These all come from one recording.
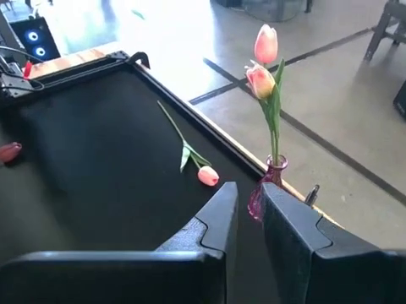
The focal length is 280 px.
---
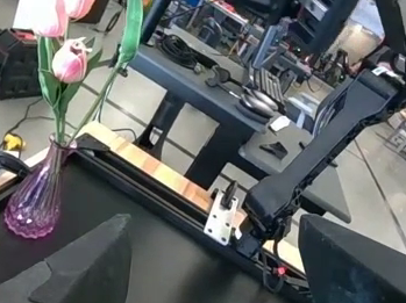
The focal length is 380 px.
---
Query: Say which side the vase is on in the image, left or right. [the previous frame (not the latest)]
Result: right
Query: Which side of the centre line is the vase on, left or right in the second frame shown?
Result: left
